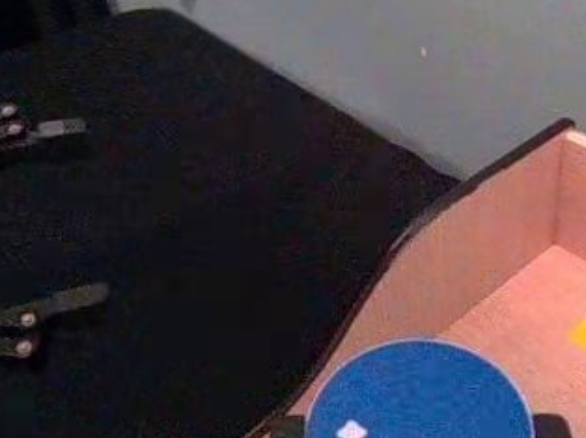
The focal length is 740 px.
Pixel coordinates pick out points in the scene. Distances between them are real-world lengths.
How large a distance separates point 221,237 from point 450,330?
0.739 ft

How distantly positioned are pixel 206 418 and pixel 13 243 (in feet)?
0.686

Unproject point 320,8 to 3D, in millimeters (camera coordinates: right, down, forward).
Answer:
(20, -151, 527)

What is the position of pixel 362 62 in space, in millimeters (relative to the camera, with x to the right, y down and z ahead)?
(50, -110, 513)

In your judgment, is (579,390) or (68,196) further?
(68,196)

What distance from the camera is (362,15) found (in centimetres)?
48.5

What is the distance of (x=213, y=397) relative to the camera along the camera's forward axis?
1.203 ft

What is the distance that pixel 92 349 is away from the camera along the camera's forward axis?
1.336ft

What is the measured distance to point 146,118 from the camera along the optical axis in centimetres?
59.4

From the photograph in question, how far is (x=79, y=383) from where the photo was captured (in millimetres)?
390

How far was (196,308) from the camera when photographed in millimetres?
417

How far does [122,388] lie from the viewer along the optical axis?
1.254ft

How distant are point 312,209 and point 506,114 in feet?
0.445

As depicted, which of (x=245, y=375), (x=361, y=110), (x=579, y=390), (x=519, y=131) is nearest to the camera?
(x=579, y=390)

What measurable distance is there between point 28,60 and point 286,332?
0.453 meters

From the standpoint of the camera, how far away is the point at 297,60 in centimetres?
59.3

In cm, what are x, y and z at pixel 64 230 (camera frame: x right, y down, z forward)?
(-14.6, 0.7, 49.8)

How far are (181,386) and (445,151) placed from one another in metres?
0.226

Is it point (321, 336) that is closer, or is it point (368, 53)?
point (321, 336)

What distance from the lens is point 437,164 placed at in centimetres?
49.4

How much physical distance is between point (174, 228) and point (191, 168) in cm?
6.6

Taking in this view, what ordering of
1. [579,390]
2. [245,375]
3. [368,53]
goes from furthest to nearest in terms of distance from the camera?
[368,53] > [245,375] > [579,390]

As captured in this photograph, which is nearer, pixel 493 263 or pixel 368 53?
pixel 493 263
